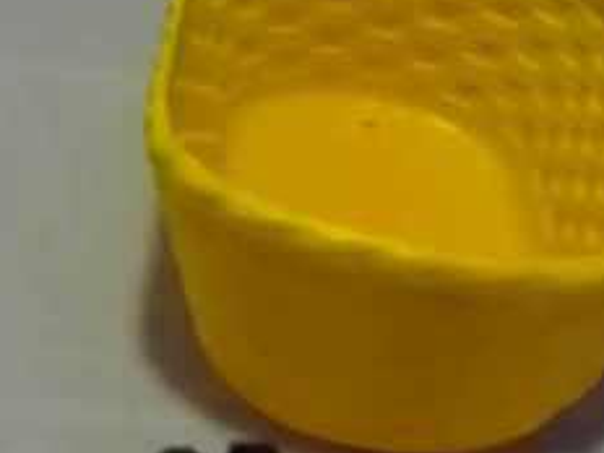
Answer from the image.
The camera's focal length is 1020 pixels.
Along the viewing direction, how far away is the basket located at [433, 180]? No need to be exact. Answer: roughly 431 millimeters
Give an estimate of the distance between the spot at pixel [32, 243] and the basket located at [433, 180]. No need to be exact. Answer: roughly 171 millimeters
Depth of the spot at pixel [95, 74] from the viewer? No need to be exact. Answer: roughly 442 millimeters
